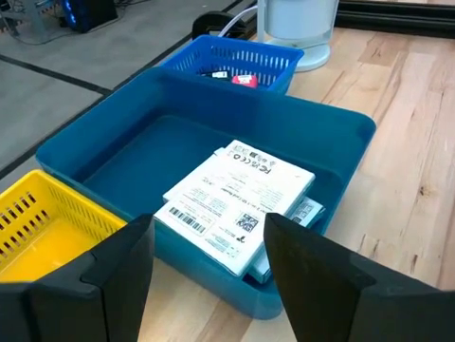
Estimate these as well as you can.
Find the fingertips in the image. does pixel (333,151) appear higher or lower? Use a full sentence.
In the image, pixel (333,151) appears higher than the fingertips.
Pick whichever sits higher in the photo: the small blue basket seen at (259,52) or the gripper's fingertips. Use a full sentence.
In the photo, the small blue basket seen at (259,52) appears higher than the gripper's fingertips.
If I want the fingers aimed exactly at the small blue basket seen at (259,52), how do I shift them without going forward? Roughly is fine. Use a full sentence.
To point right at the small blue basket seen at (259,52), I need to shift 3 inches right and 3 inches up.
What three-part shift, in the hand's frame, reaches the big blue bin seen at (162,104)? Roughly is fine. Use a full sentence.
Seen from the gripper's frame, the fingertips reach the big blue bin seen at (162,104) by moving 2 inches left, 0 inches up and 12 inches forward.
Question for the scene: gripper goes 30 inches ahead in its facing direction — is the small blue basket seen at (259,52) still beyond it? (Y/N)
N
